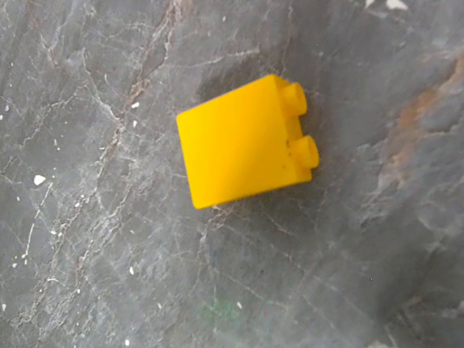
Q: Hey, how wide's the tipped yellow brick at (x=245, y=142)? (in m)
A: My estimate is 0.041 metres.
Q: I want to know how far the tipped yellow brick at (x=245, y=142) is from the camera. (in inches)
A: It's 4.5 inches away.
